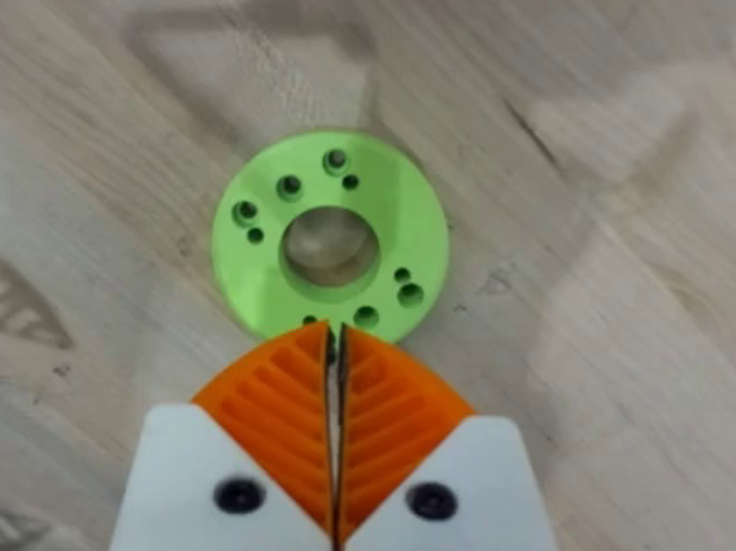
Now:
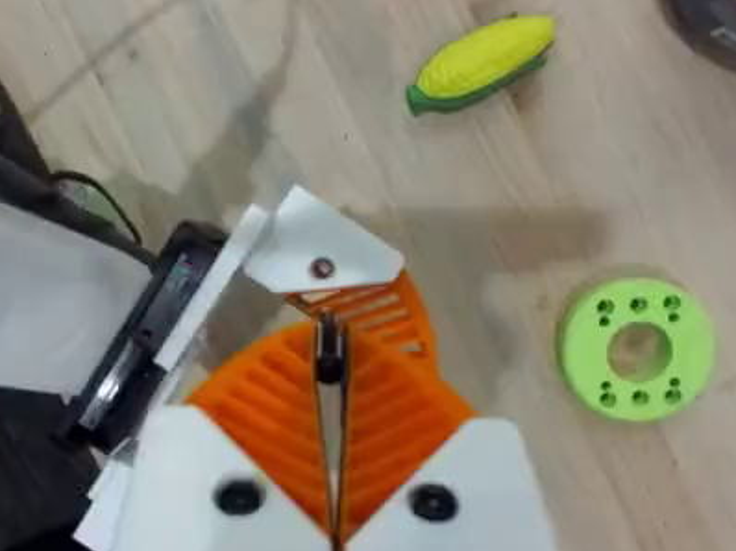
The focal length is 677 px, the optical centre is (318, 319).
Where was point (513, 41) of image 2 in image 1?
out of view
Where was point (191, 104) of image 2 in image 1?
out of view
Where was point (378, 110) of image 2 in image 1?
out of view
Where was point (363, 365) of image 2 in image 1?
on the gripper
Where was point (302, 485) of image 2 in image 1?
on the gripper
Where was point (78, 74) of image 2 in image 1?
out of view
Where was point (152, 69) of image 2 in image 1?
out of view
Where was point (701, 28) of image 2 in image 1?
out of view
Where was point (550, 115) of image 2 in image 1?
out of view
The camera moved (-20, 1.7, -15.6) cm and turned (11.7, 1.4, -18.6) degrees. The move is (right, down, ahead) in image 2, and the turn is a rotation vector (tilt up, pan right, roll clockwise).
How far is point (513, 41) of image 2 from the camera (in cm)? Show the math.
In image 1: out of view, so can't triangulate
Depth ≈ 38.3 cm
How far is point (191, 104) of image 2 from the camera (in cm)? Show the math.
In image 1: out of view, so can't triangulate
Depth ≈ 43.6 cm
